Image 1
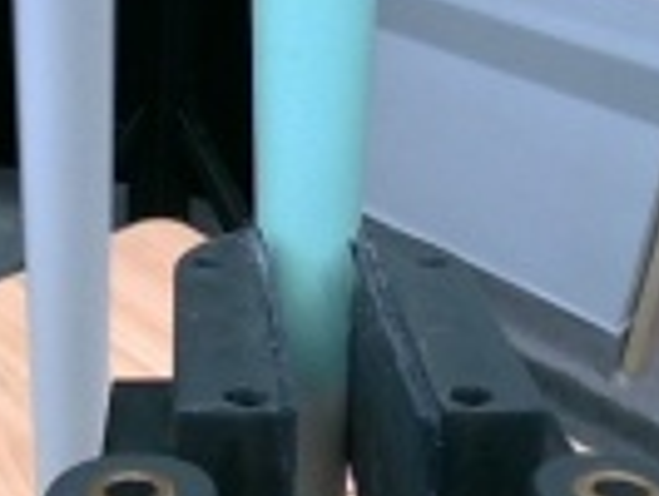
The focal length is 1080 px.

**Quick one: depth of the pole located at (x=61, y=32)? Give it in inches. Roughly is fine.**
8

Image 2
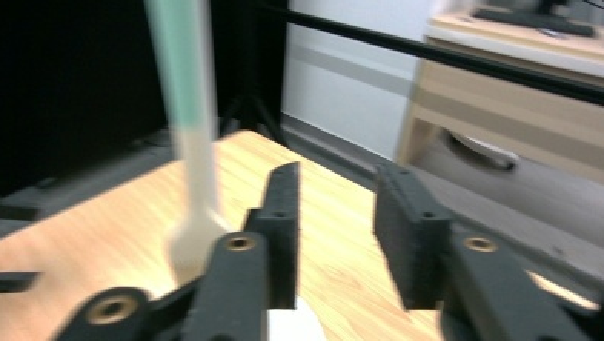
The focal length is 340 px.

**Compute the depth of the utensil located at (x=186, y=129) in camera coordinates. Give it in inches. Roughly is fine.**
7

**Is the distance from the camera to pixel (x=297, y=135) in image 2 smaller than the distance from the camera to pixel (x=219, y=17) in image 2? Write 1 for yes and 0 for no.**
0

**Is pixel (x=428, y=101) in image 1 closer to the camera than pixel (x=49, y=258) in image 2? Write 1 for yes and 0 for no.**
0

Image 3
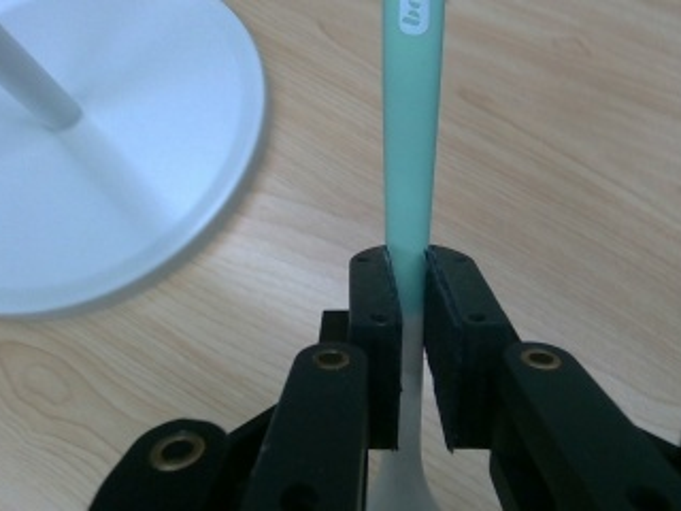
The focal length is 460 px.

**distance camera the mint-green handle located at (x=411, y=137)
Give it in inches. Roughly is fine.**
3

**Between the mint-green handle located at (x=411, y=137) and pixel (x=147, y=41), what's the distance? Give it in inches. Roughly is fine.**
9

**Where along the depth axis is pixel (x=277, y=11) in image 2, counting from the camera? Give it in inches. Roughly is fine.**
54

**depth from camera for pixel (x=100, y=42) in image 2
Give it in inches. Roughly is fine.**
54

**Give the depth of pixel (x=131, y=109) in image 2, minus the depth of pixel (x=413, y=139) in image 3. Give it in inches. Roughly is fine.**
60

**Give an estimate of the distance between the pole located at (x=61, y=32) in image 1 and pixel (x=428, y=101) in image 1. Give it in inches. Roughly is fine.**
64

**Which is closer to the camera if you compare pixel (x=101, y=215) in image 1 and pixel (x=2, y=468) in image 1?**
pixel (x=101, y=215) in image 1

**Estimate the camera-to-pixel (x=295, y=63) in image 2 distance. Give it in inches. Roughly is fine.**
71

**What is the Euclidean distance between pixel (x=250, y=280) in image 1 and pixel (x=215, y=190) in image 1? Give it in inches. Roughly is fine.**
65

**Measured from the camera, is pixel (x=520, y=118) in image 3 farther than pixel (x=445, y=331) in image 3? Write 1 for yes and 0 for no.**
1

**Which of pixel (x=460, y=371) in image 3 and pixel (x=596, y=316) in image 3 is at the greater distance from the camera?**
pixel (x=596, y=316) in image 3

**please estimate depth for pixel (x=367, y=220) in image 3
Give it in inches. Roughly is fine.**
9

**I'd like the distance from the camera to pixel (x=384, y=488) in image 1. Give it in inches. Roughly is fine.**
4

